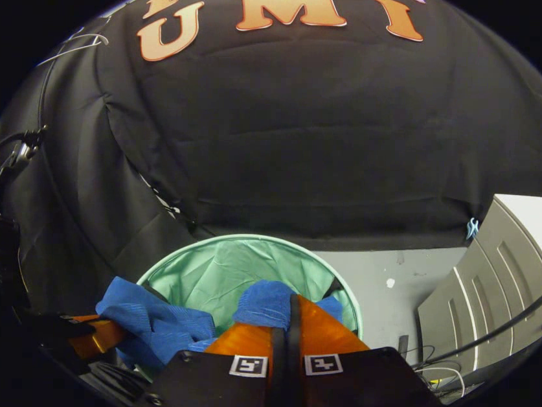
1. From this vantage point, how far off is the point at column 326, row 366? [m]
About 0.058 metres
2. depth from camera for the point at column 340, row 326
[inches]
About 3.8 inches
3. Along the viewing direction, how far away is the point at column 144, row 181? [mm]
About 873 millimetres
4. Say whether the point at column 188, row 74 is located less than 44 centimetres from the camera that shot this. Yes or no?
No
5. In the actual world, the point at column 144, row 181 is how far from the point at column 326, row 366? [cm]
About 105.8 centimetres
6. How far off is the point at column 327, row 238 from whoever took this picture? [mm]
About 985 millimetres
